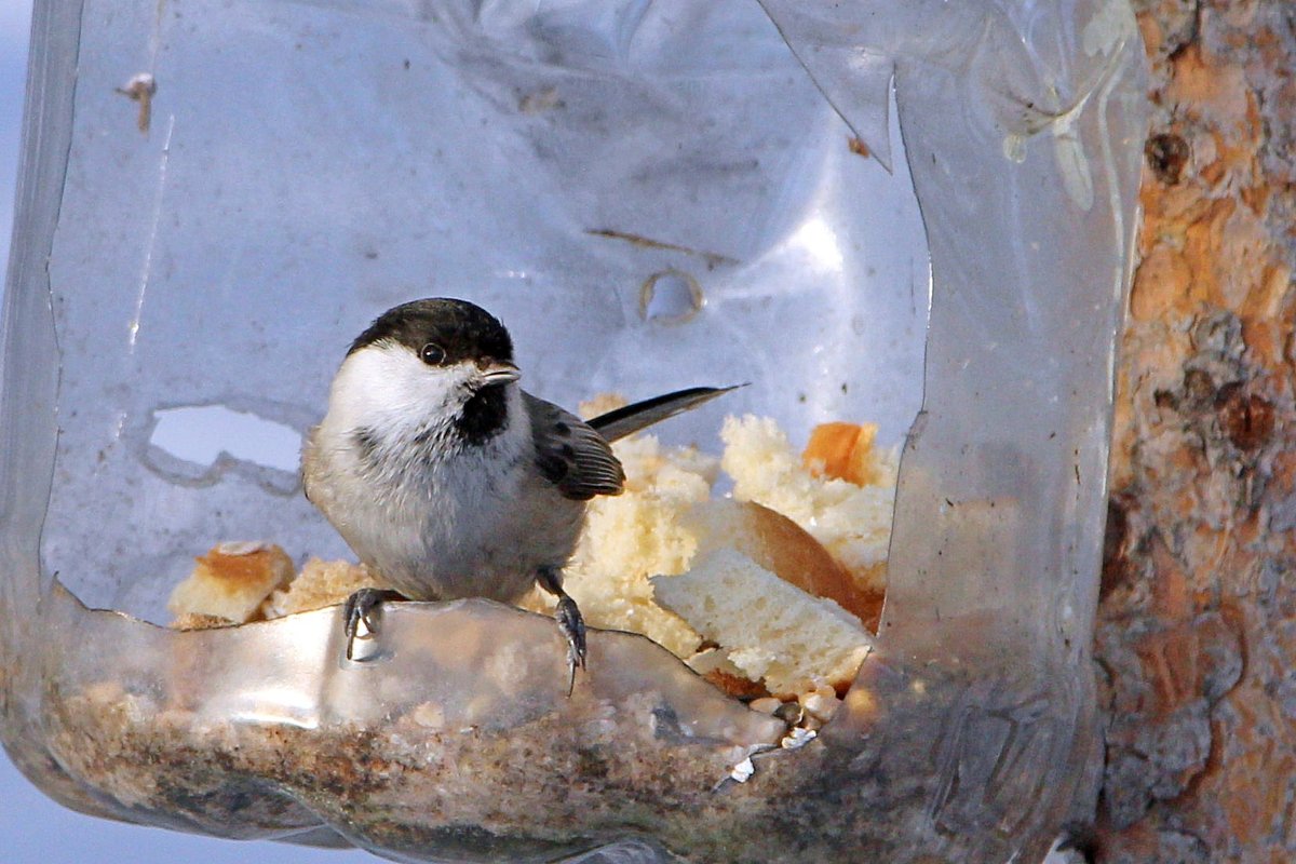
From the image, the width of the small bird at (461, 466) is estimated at 0.050 metres.
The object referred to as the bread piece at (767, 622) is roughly 0.036 metres long.
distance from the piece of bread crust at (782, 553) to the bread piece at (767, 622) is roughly 0.028 metres
